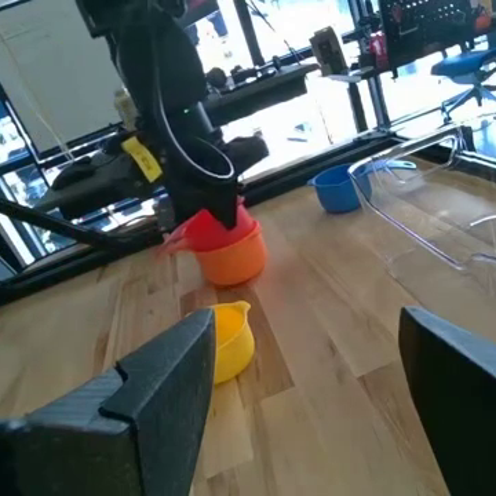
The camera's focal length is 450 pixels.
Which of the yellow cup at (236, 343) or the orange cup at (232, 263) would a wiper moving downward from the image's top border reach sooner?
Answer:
the orange cup
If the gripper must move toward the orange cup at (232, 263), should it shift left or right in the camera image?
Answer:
left
